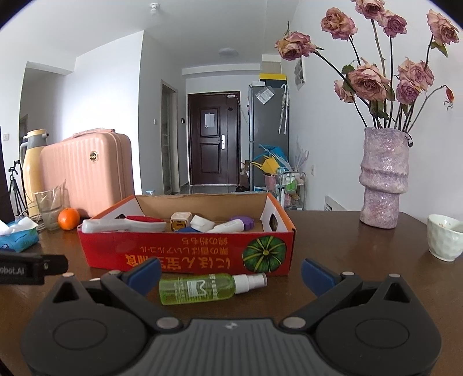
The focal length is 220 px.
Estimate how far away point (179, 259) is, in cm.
28.2
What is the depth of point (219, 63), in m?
3.714
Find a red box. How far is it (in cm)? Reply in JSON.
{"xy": [261, 250], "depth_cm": 27.6}
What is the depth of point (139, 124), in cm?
253.2
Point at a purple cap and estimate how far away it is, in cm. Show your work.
Location: (248, 221)
Edge pixels: (236, 216), (253, 228)
Span in pixels = sqrt((253 - 236)**2 + (228 - 216)**2) = 21 px
Actual span ~ 4.7 cm
Depth = focal length * actual span / span in pixels = 220 * 4.7 / 21 = 49.2 cm
